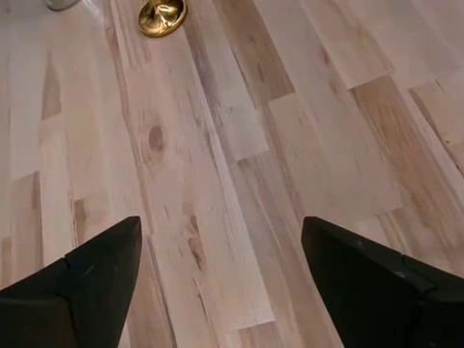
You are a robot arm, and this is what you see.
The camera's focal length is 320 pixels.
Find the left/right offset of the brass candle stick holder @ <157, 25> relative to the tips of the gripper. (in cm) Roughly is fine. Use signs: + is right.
-6
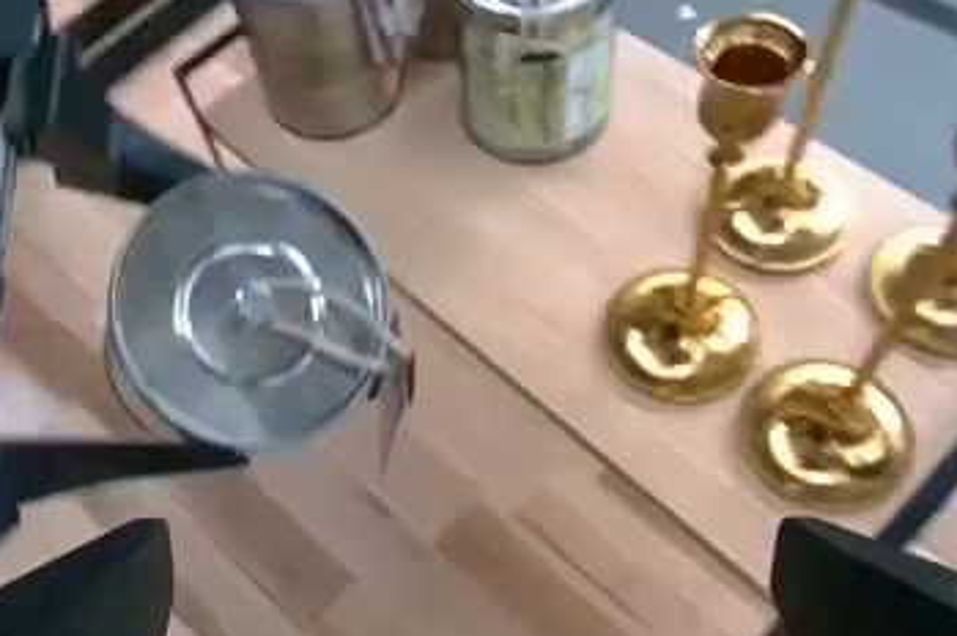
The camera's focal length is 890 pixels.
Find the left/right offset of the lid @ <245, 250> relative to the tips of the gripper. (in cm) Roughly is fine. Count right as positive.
-5
